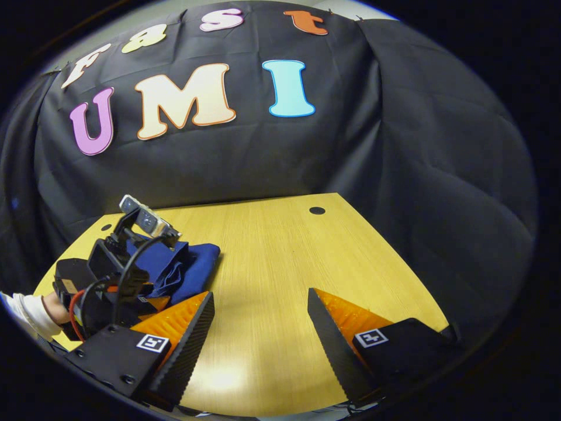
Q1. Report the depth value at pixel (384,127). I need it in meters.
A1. Around 0.691 meters

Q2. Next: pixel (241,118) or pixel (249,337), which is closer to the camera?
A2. Pixel (249,337)

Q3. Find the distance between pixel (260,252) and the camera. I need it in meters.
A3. Around 0.450 meters

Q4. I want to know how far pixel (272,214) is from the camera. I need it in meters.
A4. Around 0.624 meters

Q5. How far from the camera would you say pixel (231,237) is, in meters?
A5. Around 0.513 meters

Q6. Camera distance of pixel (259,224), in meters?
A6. Around 0.571 meters

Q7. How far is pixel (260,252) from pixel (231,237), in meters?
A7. Around 0.116 meters

